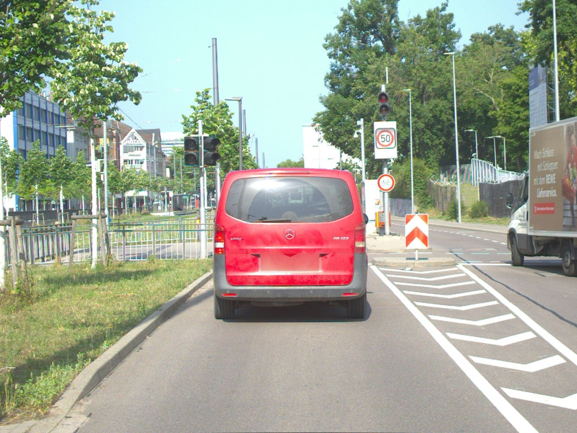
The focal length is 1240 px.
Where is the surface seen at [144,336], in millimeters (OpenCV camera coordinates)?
(-1463, 1206, 12543)

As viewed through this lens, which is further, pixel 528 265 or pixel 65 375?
pixel 528 265

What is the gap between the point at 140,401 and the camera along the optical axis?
9.29 metres

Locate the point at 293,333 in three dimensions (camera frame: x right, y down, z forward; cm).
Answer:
(5, 130, 1384)

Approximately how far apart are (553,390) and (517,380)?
1.77ft

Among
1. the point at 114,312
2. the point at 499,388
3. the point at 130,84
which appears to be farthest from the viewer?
the point at 130,84

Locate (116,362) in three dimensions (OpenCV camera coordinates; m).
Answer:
(-1.48, 1.25, 10.70)

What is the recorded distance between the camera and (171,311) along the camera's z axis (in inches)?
596

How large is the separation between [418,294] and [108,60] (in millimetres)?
10172

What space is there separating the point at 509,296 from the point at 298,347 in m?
6.84

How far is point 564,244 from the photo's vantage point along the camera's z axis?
25.4m

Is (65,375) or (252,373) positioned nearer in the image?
(65,375)

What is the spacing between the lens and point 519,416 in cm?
849

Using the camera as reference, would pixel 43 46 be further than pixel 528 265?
No

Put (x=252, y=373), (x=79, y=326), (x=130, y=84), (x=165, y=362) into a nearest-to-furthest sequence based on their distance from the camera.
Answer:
(x=252, y=373) → (x=165, y=362) → (x=79, y=326) → (x=130, y=84)

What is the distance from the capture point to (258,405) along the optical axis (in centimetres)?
917

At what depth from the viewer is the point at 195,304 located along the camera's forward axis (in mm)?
17422

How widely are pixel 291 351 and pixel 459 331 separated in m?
2.51

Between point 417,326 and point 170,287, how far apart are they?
5798mm

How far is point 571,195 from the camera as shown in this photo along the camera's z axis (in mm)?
23696

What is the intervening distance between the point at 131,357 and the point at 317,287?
3.37 meters

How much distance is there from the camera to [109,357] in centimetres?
1101

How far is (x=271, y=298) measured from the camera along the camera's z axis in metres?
14.1
